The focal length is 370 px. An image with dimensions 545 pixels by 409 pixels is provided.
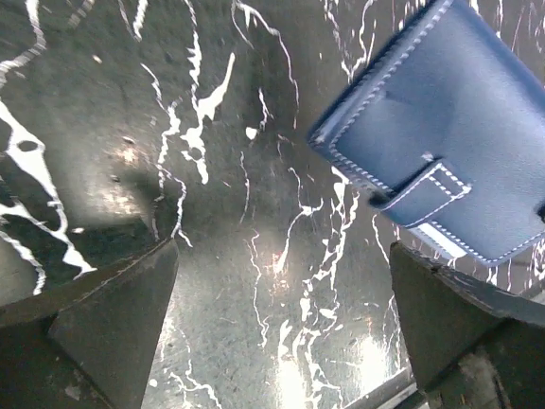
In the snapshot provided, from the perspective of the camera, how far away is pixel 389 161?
0.475 ft

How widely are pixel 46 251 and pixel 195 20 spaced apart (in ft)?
0.390

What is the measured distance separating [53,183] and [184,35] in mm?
85

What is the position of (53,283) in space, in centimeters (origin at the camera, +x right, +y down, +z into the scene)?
(-9.0, 3.2, 15.3)

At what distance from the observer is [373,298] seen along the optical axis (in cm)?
26.0

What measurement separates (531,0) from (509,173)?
0.293 metres

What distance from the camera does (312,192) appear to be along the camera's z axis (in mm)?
218

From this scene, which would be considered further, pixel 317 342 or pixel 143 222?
pixel 317 342

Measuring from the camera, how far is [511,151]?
0.445 ft

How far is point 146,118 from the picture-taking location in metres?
0.164

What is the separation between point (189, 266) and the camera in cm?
18.4

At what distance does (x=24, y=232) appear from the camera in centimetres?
14.6

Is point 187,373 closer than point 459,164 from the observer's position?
No

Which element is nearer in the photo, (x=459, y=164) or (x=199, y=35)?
(x=459, y=164)

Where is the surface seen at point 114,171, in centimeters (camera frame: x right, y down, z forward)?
(-6.8, -1.4, 16.0)

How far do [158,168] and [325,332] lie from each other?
149 millimetres

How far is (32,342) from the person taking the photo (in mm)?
67

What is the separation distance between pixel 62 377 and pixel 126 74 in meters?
0.123

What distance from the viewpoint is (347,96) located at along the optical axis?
0.138m

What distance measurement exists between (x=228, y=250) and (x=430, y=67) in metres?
0.126

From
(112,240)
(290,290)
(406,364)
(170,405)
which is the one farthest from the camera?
(406,364)

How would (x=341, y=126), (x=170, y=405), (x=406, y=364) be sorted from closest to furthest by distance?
(x=341, y=126), (x=170, y=405), (x=406, y=364)

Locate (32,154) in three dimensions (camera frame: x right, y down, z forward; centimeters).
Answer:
(-9.2, -1.9, 14.4)
